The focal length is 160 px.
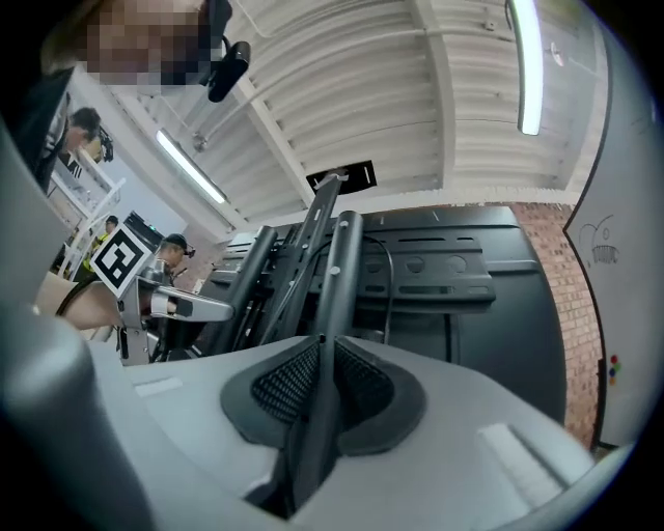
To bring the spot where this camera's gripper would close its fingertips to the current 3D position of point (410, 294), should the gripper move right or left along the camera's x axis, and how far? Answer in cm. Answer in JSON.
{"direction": "right", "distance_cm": 11.9}

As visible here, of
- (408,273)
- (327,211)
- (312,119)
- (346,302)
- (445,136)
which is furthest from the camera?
(312,119)

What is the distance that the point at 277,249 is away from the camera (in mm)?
369

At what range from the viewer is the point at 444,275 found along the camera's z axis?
19.7cm

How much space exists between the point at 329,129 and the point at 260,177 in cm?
106.9

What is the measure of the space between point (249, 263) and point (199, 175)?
75.11 inches

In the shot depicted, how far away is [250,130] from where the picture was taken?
126.5 centimetres

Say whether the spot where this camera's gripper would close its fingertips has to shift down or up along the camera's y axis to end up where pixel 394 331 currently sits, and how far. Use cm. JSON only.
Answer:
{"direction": "down", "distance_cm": 7.0}

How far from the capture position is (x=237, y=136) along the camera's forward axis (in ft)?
4.36

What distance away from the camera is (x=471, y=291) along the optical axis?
0.553 ft

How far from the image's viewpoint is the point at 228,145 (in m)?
1.43

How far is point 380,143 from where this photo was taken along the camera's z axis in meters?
1.23

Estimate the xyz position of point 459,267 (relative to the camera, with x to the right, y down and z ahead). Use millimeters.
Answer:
(191, 9, 194)

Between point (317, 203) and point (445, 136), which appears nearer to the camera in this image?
point (317, 203)

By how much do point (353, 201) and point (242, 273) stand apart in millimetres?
1634

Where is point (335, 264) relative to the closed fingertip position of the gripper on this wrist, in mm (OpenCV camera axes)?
(14, -48, 105)

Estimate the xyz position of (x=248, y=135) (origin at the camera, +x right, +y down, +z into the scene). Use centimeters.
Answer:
(-88.8, -137.2, 131.7)

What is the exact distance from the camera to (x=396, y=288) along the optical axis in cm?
21.3

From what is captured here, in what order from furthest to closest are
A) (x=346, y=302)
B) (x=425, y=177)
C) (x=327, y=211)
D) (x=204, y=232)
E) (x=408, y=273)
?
(x=204, y=232), (x=425, y=177), (x=327, y=211), (x=408, y=273), (x=346, y=302)

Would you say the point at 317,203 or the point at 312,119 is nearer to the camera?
the point at 317,203

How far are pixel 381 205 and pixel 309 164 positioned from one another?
90.4 centimetres

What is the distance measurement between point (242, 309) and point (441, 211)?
0.56 metres

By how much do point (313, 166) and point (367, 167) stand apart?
1.35 metres

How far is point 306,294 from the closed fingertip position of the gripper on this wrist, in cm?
15.4

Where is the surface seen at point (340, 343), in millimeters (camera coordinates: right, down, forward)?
(7, 55, 98)

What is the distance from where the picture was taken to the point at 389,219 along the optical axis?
0.44 m

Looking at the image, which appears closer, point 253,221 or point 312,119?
point 312,119
